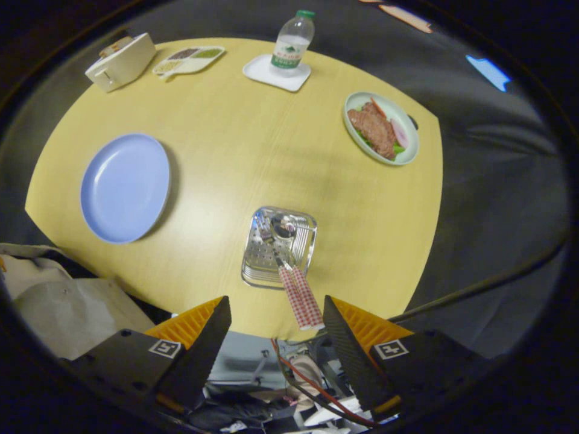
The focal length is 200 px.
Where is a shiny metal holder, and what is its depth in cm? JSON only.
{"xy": [262, 265], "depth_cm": 30.9}
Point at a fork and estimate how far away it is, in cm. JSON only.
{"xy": [286, 274], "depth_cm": 24.4}
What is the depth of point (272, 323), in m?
0.330
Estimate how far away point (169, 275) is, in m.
0.300
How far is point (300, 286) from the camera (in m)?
0.225
